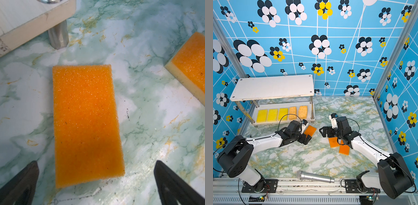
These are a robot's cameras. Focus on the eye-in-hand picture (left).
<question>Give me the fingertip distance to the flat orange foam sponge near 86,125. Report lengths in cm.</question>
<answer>4.3 cm</answer>
